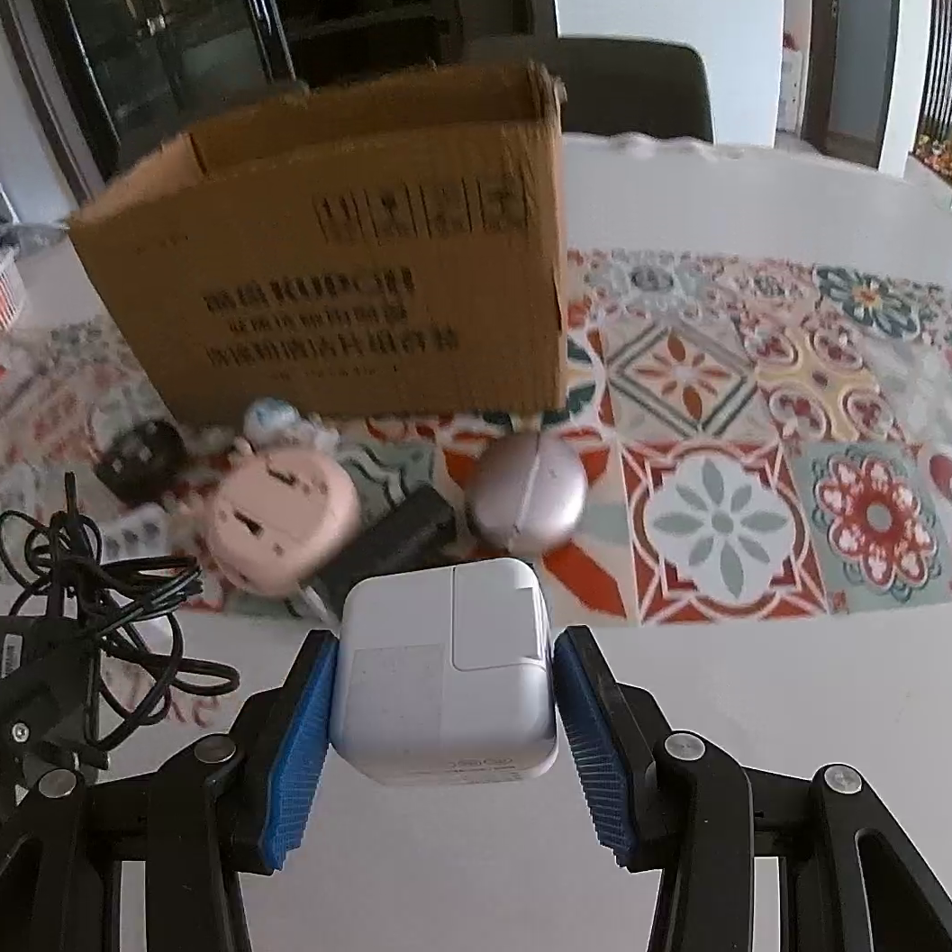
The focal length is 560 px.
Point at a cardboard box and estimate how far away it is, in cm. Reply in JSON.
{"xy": [345, 251], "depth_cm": 20.2}
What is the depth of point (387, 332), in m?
0.238
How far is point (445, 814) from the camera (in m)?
0.180
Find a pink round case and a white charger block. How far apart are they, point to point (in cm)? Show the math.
Pink round case: at (285, 511), depth ≈ 22.9 cm
White charger block: at (445, 657), depth ≈ 10.3 cm
Offset across the image ≈ 7.3 cm
Depth offset = 22.9 − 10.3 = 12.6 cm
Straight-line distance = √(offset across the image² + depth offset²) = √(7.3² + 12.6²) = 14.6 cm
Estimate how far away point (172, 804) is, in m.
0.061
